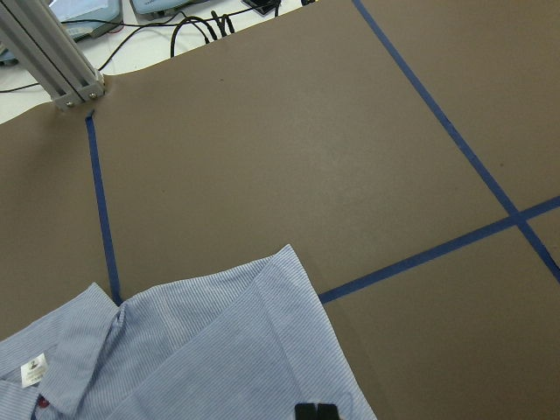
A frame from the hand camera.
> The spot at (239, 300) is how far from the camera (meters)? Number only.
0.386
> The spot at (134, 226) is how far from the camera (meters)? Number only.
0.452
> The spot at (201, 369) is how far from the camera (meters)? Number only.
0.354
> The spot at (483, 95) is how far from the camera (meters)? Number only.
0.458
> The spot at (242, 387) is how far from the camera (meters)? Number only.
0.347
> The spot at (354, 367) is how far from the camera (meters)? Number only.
0.348
